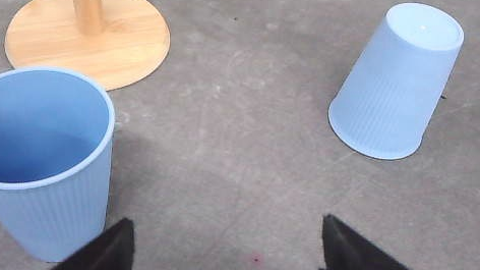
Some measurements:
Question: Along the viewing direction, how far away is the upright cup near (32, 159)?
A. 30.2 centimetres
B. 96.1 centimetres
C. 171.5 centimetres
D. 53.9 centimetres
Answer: A.

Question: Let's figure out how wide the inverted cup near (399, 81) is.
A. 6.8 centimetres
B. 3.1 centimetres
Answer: A.

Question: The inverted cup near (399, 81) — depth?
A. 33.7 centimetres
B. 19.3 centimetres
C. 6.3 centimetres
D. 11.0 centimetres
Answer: A.

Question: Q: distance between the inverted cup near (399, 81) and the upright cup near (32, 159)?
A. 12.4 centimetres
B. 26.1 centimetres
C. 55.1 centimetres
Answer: B.

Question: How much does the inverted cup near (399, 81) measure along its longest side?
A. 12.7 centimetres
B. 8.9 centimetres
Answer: A.

